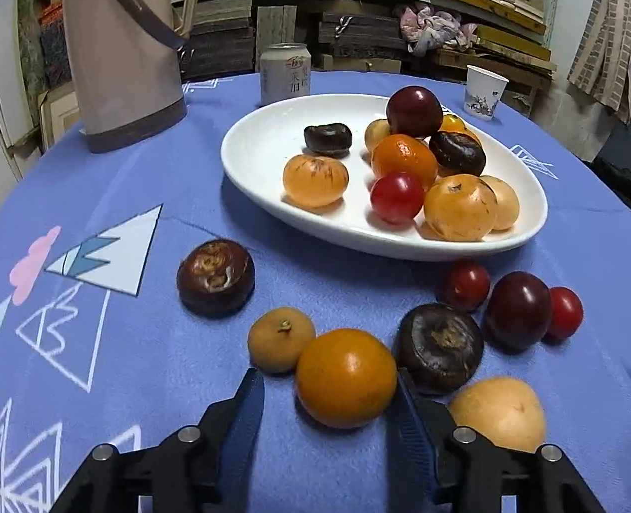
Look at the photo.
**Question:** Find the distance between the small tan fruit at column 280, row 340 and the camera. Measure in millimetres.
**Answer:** Close to 116mm.

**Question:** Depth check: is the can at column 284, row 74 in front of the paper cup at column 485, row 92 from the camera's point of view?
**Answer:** Yep.

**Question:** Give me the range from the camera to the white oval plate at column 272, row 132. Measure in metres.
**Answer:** 0.266m from the camera.

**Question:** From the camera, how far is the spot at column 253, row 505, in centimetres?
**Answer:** 8.6cm or so.

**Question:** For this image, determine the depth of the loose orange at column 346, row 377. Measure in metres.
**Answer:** It's 0.093m away.

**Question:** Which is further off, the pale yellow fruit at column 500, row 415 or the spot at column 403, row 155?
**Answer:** The spot at column 403, row 155 is the farther one.

